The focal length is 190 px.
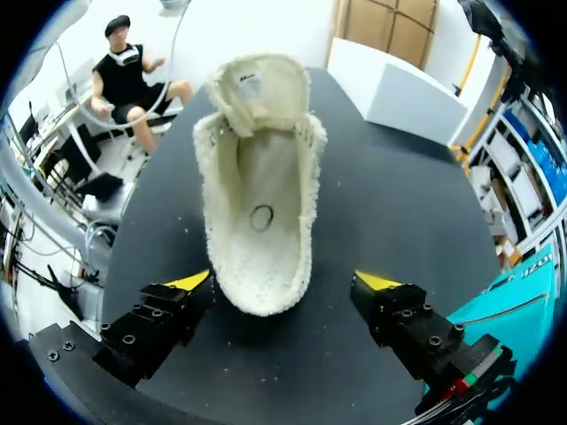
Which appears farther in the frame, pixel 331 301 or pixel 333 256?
pixel 333 256

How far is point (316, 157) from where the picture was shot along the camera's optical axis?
12.1 cm

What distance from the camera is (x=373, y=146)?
0.283m

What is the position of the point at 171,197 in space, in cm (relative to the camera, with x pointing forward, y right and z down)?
(19.8, -13.7, -1.6)

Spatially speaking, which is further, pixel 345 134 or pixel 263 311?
pixel 345 134

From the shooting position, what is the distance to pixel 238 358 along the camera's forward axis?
0.120 meters

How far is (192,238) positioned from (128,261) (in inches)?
3.49

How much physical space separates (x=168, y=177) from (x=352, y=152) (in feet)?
0.876

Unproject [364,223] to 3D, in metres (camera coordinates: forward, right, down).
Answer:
(0.201, 0.091, 0.016)

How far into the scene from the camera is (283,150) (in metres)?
0.237

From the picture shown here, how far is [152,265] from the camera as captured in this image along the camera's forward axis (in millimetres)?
154

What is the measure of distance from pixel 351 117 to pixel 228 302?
0.376m

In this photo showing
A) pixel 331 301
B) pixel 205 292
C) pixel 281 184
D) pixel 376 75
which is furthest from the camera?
pixel 376 75

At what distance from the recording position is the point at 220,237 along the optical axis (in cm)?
13.5

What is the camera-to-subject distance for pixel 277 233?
173mm

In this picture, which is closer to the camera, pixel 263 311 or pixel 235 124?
pixel 263 311

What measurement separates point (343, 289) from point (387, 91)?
350 millimetres

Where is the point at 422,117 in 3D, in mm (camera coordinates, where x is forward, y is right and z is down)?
(300, 309, -209)

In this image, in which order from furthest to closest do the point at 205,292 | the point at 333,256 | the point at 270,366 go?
1. the point at 333,256
2. the point at 270,366
3. the point at 205,292

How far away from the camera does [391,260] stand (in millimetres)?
178

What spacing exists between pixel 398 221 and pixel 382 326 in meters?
0.176

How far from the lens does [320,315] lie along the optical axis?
14.6cm

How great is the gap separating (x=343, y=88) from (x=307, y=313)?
52.4 cm
